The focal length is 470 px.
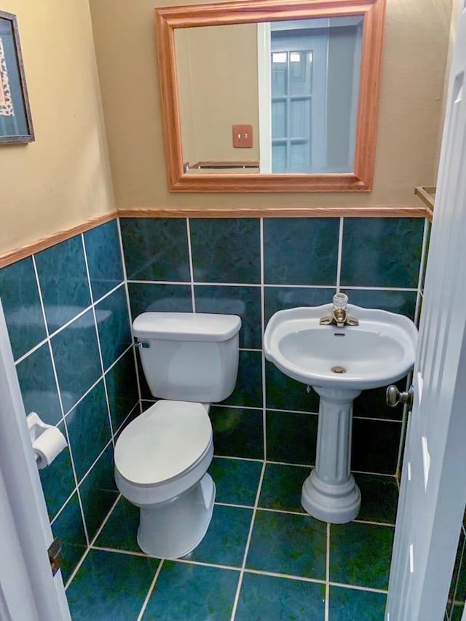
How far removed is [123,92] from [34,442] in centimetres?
127

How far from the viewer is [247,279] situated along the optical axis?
1.90 meters

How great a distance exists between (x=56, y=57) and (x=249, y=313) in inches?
44.6

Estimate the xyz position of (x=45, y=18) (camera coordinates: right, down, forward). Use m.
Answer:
(-0.57, -0.89, 1.42)

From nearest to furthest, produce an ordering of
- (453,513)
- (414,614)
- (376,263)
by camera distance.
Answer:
(453,513) → (414,614) → (376,263)

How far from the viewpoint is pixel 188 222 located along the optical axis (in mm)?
1868

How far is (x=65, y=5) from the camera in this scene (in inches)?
59.9

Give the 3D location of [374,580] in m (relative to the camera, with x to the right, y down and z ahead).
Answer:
(0.50, 0.95, 1.64)

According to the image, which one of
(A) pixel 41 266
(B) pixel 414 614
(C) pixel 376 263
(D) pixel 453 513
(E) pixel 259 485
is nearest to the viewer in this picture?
(D) pixel 453 513

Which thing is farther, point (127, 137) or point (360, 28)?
point (127, 137)

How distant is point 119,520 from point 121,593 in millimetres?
323

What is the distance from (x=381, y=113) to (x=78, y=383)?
1.42m

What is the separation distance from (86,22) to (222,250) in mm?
936

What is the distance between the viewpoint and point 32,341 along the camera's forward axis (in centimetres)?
141

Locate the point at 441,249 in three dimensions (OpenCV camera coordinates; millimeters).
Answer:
(376, -110, 841)

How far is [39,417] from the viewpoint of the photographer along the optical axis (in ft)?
4.75

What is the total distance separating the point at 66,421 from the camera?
1.61 m

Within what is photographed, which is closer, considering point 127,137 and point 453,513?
point 453,513

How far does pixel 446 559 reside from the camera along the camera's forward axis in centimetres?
70

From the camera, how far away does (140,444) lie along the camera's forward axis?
1715 mm

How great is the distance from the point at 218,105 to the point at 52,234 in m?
0.77

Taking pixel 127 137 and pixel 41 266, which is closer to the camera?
pixel 41 266

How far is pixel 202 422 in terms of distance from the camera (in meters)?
1.82
